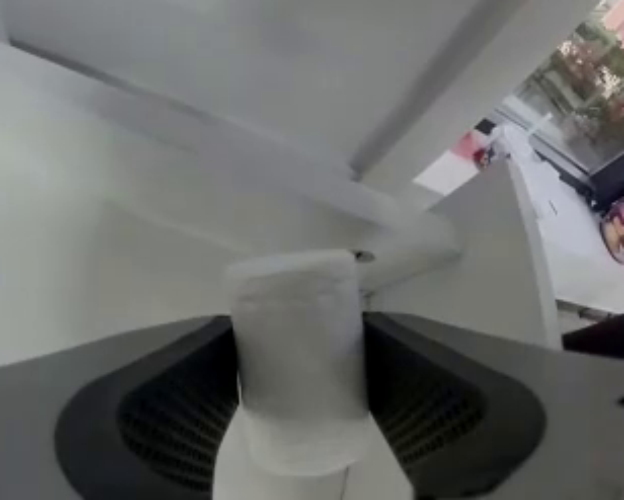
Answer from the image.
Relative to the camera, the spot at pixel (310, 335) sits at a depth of 8.9 cm.
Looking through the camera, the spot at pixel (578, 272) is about 49.0 cm away.
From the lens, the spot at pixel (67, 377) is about 5.4 cm away.
